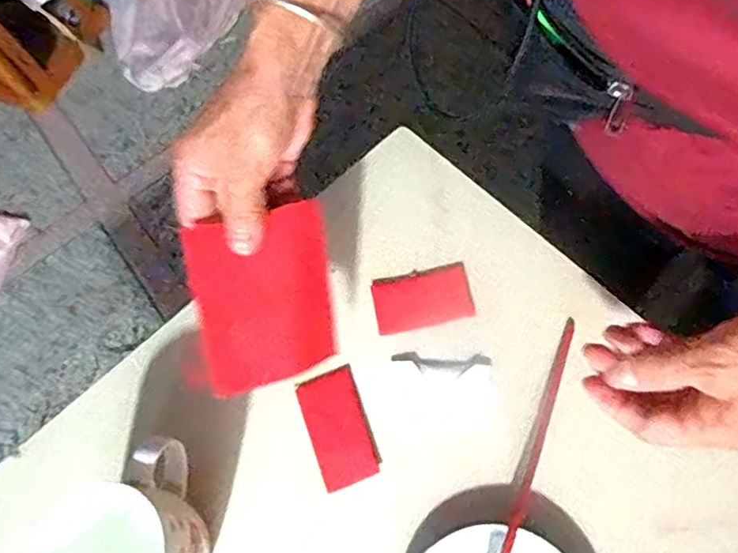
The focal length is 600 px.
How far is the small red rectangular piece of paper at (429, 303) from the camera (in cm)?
46.6
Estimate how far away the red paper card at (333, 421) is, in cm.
43.6
